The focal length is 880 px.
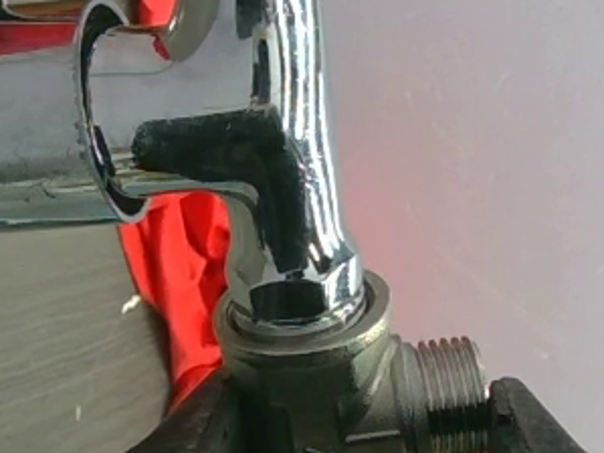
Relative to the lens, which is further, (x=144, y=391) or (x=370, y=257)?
(x=370, y=257)

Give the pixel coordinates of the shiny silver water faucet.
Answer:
(273, 106)

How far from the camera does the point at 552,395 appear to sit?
79.7 cm

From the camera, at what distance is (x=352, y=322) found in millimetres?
118

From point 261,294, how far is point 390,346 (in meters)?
0.021

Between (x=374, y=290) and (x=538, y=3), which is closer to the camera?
(x=374, y=290)

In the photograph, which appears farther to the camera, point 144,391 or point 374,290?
point 144,391

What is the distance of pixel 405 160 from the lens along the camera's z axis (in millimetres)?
824

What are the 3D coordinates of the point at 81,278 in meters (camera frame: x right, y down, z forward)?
(-0.128, 0.031, 0.525)

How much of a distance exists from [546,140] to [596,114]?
0.162 ft

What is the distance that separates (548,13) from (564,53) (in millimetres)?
38

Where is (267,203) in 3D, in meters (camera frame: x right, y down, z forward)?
(-0.004, -0.003, 0.110)

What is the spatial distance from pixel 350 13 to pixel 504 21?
0.143 meters

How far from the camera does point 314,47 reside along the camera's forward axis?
108 millimetres

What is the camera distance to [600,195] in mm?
772

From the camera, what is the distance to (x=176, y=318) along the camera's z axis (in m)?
0.609

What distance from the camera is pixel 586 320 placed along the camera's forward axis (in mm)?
783

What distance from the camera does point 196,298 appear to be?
2.081ft
